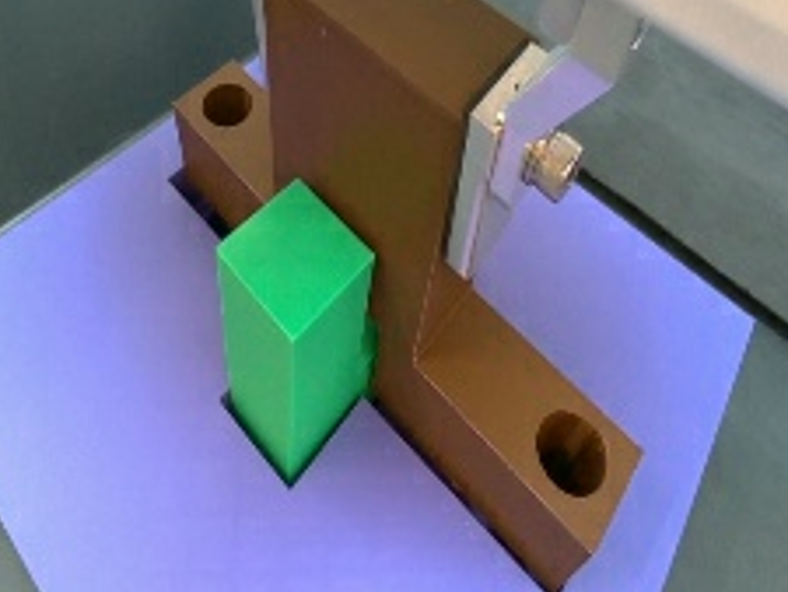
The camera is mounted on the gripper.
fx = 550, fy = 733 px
Prompt: Jaw opening for the green block?
[A] 1.7 inches
[B] 3.6 inches
Response: [A] 1.7 inches

Prompt: What's the distance from my viewpoint to the green block?
[A] 5.2 inches
[B] 9.5 inches
Response: [A] 5.2 inches

